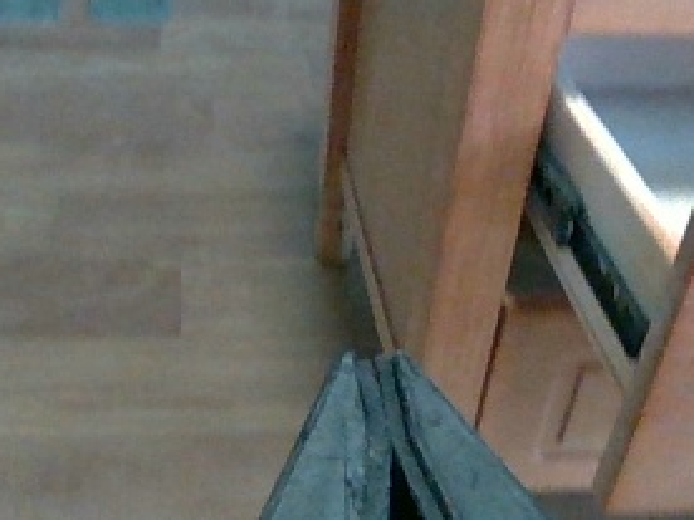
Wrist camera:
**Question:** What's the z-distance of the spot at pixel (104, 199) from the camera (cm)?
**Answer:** Maybe 105.4 cm.

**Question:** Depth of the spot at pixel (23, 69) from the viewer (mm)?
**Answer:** Approximately 1295 mm.

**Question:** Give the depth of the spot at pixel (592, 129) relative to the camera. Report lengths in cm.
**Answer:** I'd estimate 43.9 cm.

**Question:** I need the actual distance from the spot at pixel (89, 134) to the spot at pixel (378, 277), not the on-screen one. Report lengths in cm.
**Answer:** It's about 55.0 cm.

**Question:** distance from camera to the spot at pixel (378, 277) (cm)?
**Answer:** Approximately 75.1 cm.

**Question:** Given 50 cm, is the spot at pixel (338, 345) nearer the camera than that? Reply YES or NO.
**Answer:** NO

